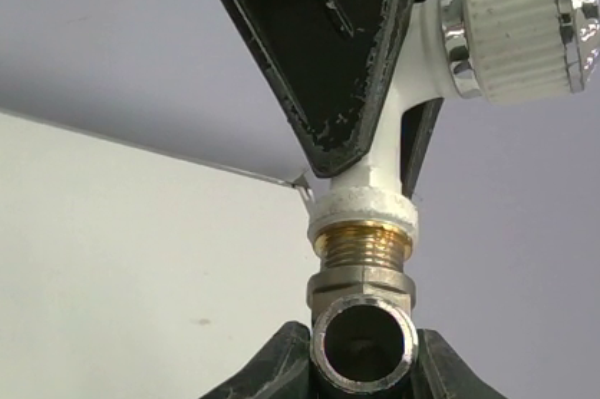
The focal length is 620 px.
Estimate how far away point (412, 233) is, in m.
0.141
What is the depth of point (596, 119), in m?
0.743
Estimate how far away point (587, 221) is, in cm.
74.2
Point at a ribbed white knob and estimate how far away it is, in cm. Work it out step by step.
Location: (530, 0)
Edge pixels: (465, 33), (597, 11)
Apparent size = √((597 − 465)² + (33 − 11)²) = 134 px
True size ≈ 3.2 cm
Distance from the camera = focal length × true size ÷ apparent size = 620 × 3.2 ÷ 134 = 14.8 cm
